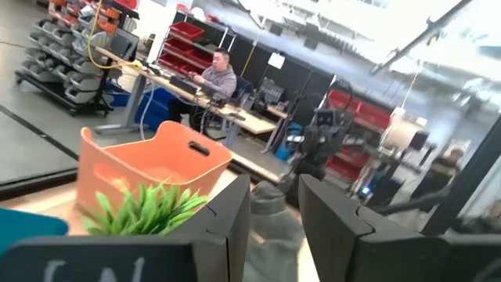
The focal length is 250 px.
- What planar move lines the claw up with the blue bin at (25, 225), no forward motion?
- 25.4 cm left, 11.9 cm down
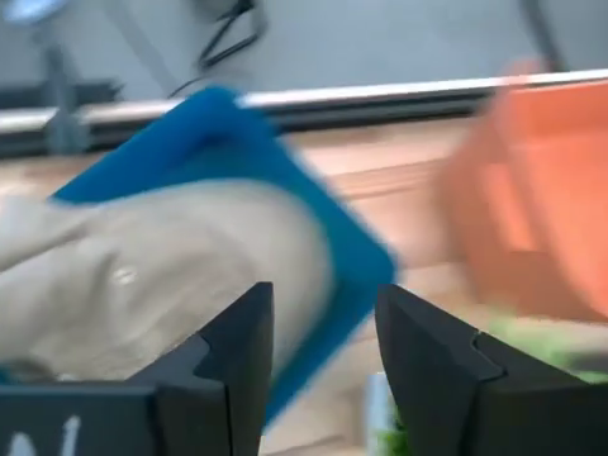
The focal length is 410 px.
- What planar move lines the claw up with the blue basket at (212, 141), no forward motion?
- 7.3 cm left, 1.2 cm up
